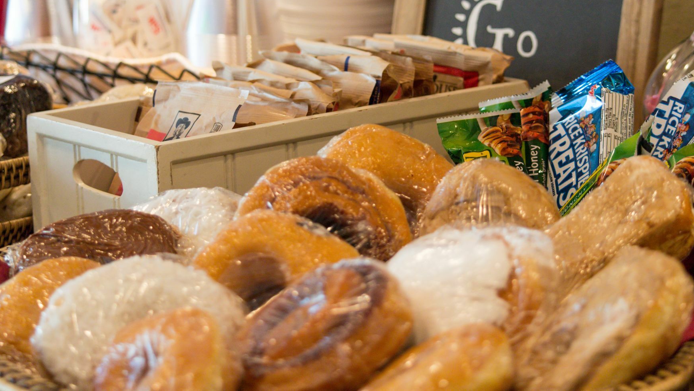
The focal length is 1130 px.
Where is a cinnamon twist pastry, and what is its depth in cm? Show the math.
Location: (325, 330)
Endpoints: (244, 368), (404, 295)
Span in pixels = √((404 − 244)² + (368 − 295)²) = 176 px
Physical span ≈ 7.6 cm
Distance = focal length × physical span ÷ span in pixels = 1130 × 7.6 ÷ 176 = 48.8 cm
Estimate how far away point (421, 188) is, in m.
0.65
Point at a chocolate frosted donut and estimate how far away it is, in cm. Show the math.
Location: (99, 238)
Endpoints: (18, 249), (174, 230)
Span in pixels = √((174 − 18)² + (249 − 230)²) = 157 px
Physical span ≈ 8.3 cm
Distance = focal length × physical span ÷ span in pixels = 1130 × 8.3 ÷ 157 = 59.7 cm
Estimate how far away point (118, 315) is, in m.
0.51
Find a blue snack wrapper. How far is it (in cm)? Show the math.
Location: (587, 127)
Endpoints: (555, 199), (615, 63)
Span in pixels = √((615 − 555)² + (199 − 63)²) = 149 px
Physical span ≈ 9.5 cm
Distance = focal length × physical span ÷ span in pixels = 1130 × 9.5 ÷ 149 = 72.0 cm
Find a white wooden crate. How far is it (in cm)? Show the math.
Location: (199, 151)
Endpoints: (31, 171), (527, 87)
Span in pixels = √((527 − 31)² + (171 − 87)²) = 503 px
Physical span ≈ 34.6 cm
Distance = focal length × physical span ÷ span in pixels = 1130 × 34.6 ÷ 503 = 77.7 cm
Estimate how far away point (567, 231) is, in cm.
56.1
